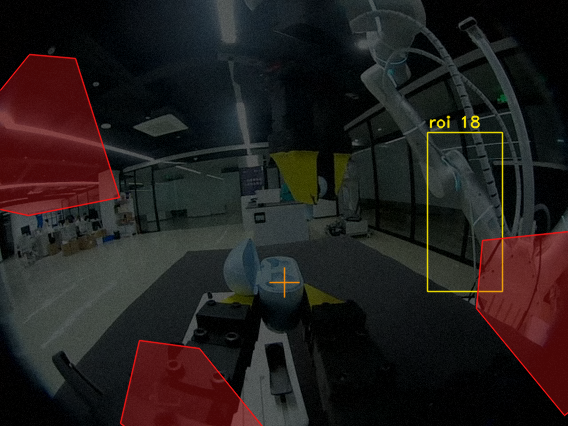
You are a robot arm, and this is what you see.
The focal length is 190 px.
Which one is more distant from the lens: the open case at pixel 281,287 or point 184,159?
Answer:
point 184,159
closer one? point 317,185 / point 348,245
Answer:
point 317,185
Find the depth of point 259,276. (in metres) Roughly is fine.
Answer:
approx. 0.11 metres
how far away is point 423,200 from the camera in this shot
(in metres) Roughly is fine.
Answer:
approx. 2.22 metres
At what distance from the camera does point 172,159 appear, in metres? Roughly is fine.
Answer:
approx. 4.50 metres
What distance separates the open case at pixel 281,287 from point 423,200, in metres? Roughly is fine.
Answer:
approx. 2.95 metres
